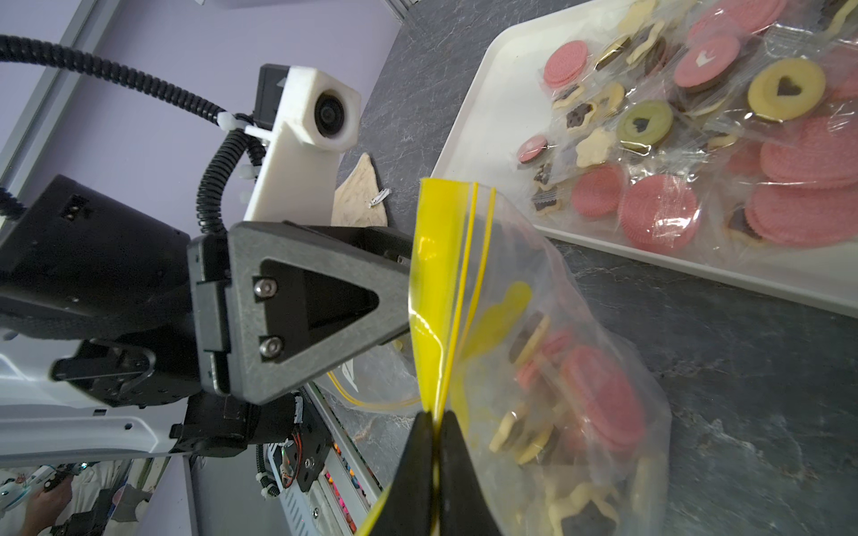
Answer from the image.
> How much left-right adjustment before the fingers are lined up with the white tray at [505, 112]?
Roughly 8.4 centimeters to the right for the white tray.
> How far must you still advance to be level with the white tray?
32.6 centimeters forward.
